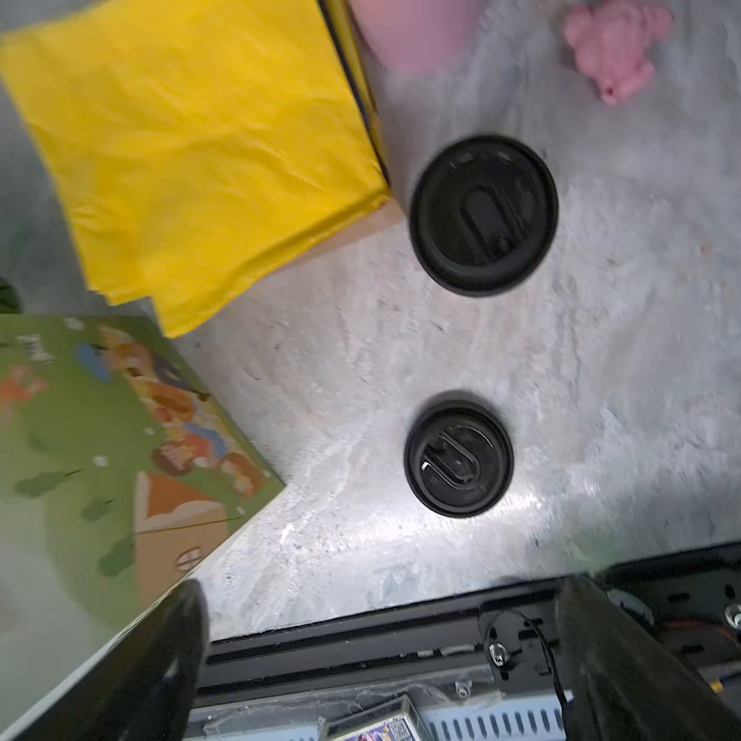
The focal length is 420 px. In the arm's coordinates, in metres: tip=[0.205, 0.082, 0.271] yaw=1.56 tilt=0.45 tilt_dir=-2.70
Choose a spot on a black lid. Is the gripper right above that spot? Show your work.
Black lid: at (485, 196)
Going straight down, the gripper lands at: (441, 408)
Error right in the image ≈ 0.030 m
Error up in the image ≈ 0.130 m
Image right, in the arm's axes = (cos(yaw), sin(yaw)) = (cos(1.56), sin(1.56)) = (0.011, 1.000)
Image up, in the arm's axes = (-sin(yaw), cos(yaw)) = (-1.000, 0.011)
Move = error right × image right + error up × image up = 0.030 × (0.011, 1.000) + 0.130 × (-1.000, 0.011) = (-0.130, 0.031) m
Goal = tip + move = (0.205, 0.082) + (-0.130, 0.031) = (0.075, 0.113) m
Length of the move = √((-0.130)² + 0.031²) = 0.134 m
Lined up (within 0.02 m)? 0.134 ≥ 0.02, so no
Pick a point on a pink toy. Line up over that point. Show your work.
Pink toy: at (609, 32)
Going straight down, the gripper lands at: (441, 408)
Error right in the image ≈ 0.111 m
Error up in the image ≈ 0.245 m
Image right, in the arm's axes = (cos(yaw), sin(yaw)) = (cos(1.56), sin(1.56)) = (0.011, 1.000)
Image up, in the arm's axes = (-sin(yaw), cos(yaw)) = (-1.000, 0.011)
Move = error right × image right + error up × image up = 0.111 × (0.011, 1.000) + 0.245 × (-1.000, 0.011) = (-0.244, 0.114) m
Goal = tip + move = (0.205, 0.082) + (-0.244, 0.114) = (-0.039, 0.196) m
Length of the move = √((-0.244)² + 0.114²) = 0.269 m
Lined up to begin with (within 0.02 m)? 0.269 ≥ 0.02, so no
